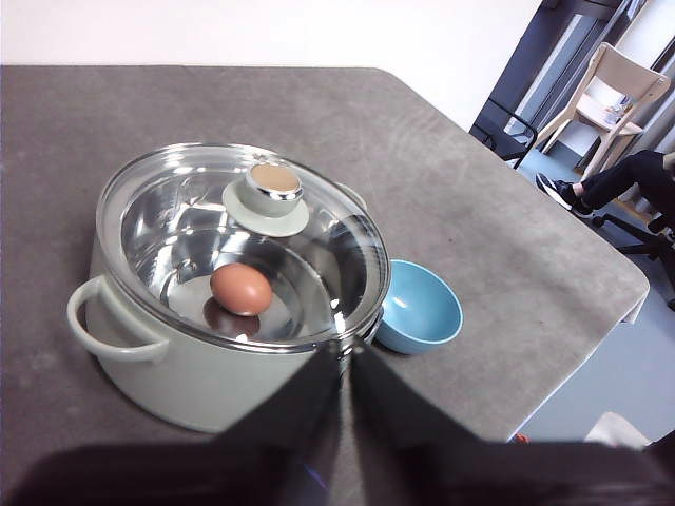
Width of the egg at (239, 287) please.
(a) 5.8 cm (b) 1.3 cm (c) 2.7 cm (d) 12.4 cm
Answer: a
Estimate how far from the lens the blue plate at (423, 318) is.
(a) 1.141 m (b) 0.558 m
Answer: b
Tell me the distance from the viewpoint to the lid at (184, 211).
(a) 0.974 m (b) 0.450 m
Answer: b
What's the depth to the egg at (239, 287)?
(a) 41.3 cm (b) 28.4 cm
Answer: a
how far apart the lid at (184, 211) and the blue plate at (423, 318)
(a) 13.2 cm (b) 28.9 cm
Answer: b
